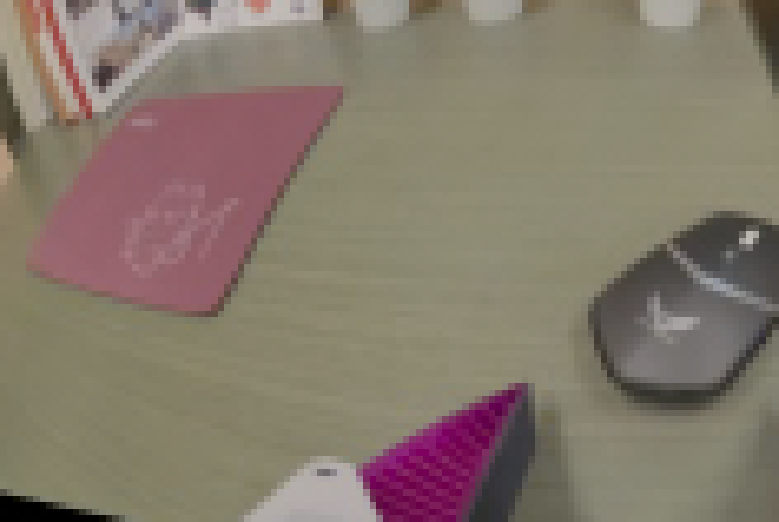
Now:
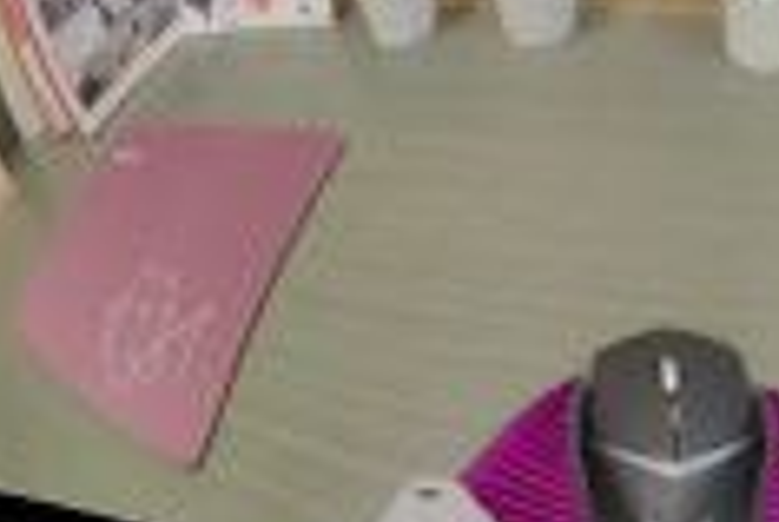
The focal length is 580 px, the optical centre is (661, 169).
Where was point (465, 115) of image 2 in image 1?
[440, 68]
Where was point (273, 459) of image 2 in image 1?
[289, 292]
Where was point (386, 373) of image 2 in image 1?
[386, 221]
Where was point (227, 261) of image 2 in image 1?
[249, 172]
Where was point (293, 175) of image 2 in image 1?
[303, 113]
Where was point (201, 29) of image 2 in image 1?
[200, 31]
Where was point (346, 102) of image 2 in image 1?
[342, 67]
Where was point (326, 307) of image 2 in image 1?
[337, 189]
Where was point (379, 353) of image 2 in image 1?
[381, 210]
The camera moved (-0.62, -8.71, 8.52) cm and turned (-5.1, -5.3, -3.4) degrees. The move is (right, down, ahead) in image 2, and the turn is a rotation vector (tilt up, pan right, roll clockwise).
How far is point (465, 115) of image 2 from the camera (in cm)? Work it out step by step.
Same point in image 1: (440, 68)
Lens distortion: too large to triangulate
Depth by eye ~ 31.7 cm
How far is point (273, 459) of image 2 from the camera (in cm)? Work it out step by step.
Same point in image 1: (289, 292)
Lens distortion: too large to triangulate
Depth by eye ~ 16.7 cm
